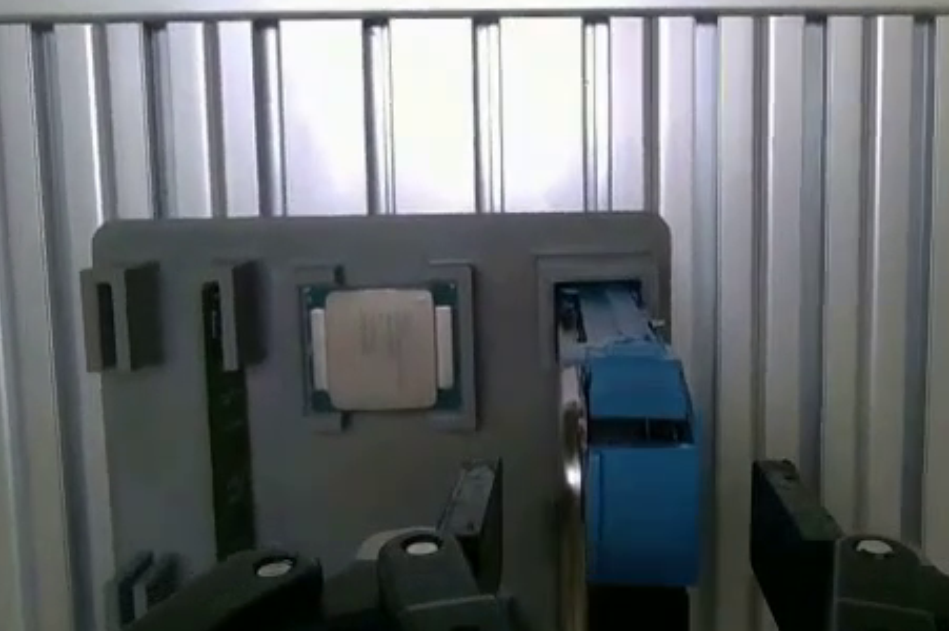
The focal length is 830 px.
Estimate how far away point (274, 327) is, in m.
0.296
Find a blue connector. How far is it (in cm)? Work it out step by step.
Position in the image: (640, 510)
Endpoints: (588, 441), (696, 427)
Apparent span = √((696 - 588)² + (441 - 427)²) = 109 px
Physical span ≈ 2.1 cm
Distance = focal length × physical span / apparent span = 830 × 2.1 / 109 = 16.0 cm
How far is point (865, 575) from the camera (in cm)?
10.1
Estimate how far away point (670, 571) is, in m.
0.152
